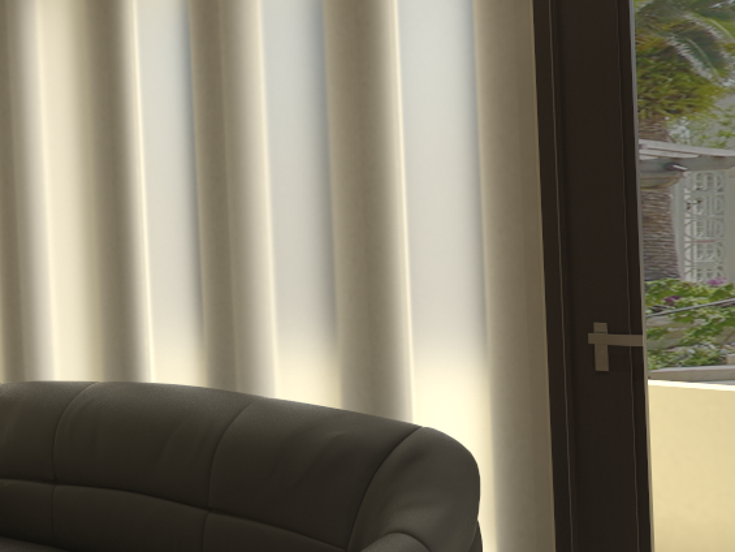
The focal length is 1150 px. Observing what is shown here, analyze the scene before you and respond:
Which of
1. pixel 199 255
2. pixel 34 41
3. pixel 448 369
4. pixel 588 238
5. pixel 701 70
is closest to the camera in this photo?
pixel 701 70

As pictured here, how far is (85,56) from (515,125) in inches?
70.0

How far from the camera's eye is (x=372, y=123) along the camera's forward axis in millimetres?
3451

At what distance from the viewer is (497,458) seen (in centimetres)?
331

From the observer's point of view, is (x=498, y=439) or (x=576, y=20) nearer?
(x=576, y=20)

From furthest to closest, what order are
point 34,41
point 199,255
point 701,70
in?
point 34,41 → point 199,255 → point 701,70

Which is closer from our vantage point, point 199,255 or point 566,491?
point 566,491

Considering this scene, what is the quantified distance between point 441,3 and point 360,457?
4.26 feet

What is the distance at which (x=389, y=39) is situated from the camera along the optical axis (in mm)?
3389

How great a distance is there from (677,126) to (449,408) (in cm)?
103

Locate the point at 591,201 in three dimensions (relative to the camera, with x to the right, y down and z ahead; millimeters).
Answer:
(604, -203, 3116)

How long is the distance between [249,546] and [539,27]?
165 centimetres

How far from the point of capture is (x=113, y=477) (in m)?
3.62

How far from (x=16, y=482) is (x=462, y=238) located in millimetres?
1745

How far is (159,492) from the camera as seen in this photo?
3.51 meters

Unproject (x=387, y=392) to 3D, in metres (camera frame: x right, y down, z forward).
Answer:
(0.06, 0.35, 3.51)

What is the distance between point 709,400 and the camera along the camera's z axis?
3.02 meters

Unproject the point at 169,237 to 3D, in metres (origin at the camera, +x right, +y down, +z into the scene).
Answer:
(-0.68, -0.13, 3.98)

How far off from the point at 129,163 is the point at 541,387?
5.67 feet

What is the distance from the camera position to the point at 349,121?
350 cm

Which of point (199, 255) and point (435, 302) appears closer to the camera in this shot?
point (435, 302)

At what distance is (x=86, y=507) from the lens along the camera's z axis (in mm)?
3668

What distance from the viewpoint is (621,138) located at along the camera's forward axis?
10.0 ft
